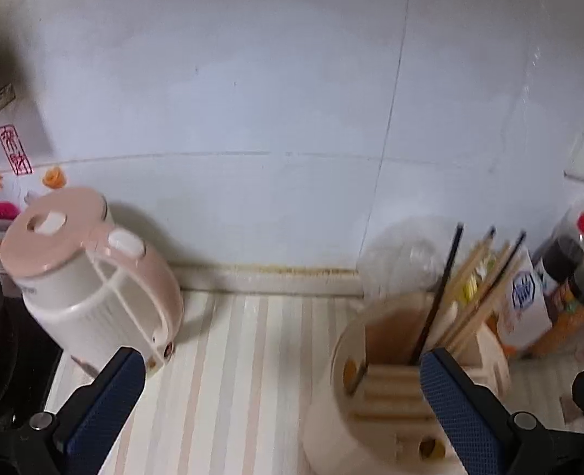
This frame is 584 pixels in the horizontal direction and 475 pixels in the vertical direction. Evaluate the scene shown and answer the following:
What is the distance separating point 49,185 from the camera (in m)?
0.340

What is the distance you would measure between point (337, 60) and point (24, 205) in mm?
442

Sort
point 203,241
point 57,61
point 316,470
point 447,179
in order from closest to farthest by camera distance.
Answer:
point 57,61
point 316,470
point 447,179
point 203,241

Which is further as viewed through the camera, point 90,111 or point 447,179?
point 447,179

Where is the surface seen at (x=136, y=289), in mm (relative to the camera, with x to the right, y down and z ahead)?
(-147, 48, 289)

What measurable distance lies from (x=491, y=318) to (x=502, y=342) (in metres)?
0.033

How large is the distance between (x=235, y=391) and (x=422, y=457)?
0.838 feet

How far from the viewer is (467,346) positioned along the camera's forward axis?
0.704 ft

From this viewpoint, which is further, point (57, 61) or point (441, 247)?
point (441, 247)

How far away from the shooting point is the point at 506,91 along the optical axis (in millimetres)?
250

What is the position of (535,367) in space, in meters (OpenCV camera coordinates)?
(0.365, 0.187, 0.370)

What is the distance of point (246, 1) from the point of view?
0.701 ft

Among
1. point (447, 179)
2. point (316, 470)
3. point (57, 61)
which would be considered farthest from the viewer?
point (447, 179)

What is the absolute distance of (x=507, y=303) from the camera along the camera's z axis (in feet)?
1.004

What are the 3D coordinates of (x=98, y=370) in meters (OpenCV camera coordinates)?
(-0.219, 0.150, 0.309)

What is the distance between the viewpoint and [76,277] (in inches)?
9.23

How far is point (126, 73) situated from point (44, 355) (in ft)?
1.284

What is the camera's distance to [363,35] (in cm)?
23.3

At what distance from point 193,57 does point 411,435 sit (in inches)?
12.72

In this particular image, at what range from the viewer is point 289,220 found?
0.382 metres

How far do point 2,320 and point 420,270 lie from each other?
52.7 centimetres

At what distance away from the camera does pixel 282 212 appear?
0.373m
